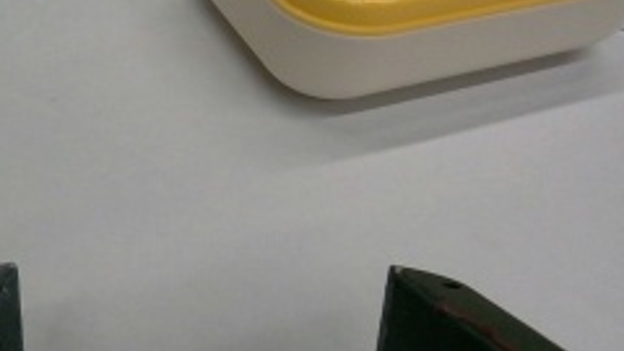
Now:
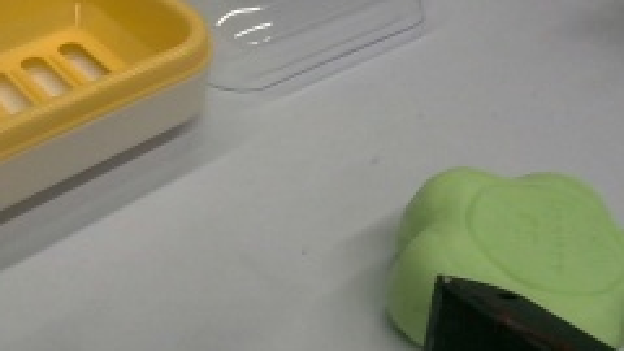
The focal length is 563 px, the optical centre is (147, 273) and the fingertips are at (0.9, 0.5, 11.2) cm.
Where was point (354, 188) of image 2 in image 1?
out of view
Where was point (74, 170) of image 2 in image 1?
[484, 62]
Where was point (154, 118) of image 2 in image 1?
[576, 28]
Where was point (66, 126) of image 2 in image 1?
[514, 3]
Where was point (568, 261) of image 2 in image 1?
out of view
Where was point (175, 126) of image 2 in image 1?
[577, 48]
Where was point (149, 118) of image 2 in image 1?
[578, 24]
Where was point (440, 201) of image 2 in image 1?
out of view
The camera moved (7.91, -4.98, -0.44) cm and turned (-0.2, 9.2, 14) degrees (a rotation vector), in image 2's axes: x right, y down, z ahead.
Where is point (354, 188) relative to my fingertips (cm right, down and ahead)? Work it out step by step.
Match in image 1: out of view, so can't triangulate
Estimated depth ≈ 19.9 cm
Right of the camera = (x − centre x) × depth / focal length = (354 − 147) × 19.9 / 563 = 7.3 cm
Down from the camera = (y − centre y) × depth / focal length = (188 − 273) × 19.9 / 563 = -3.0 cm
Offset = (right, down, depth) − fingertips = (7.3, -3.0, 19.9) − (0.9, 0.5, 11.2) = (6.4, -3.5, 8.7) cm
Between the fingers? no
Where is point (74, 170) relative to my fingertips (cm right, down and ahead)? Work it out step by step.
Match in image 1: (484, 62)
Lens distortion: small
Without the rotation = (484, 62) rotated by (0.2, -9.2, -14) degrees = (317, 15)
Parallax in x = 317 − 74 = 243 px
Pixels from centre = 317 − 147 = 170 px
Depth = (focal length × move right − pixels from centre × move ahead) / parallax = (563 × 7.91 − 170 × (-0.44)) / 243 = (4453.33 − (-74.8)) / 243 = 4528.13 / 243 = 18.6 cm
Right of the camera = (x − centre x) × depth / focal length = (74 − 147) × 18.6 / 563 = -2.4 cm
Down from the camera = (y − centre y) × depth / focal length = (170 − 273) × 18.6 / 563 = -3.4 cm
Offset = (right, down, depth) − fingertips = (-2.4, -3.4, 18.6) − (0.9, 0.5, 11.2) = (-3.3, -3.9, 7.4) cm
Between the fingers? no
